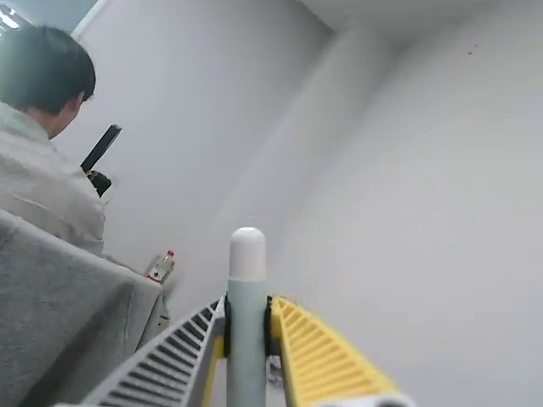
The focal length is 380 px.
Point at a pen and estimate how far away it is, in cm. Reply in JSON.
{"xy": [248, 322], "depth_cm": 12.5}
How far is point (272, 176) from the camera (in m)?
1.705
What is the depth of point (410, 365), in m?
0.838
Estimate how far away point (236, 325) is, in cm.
12.5
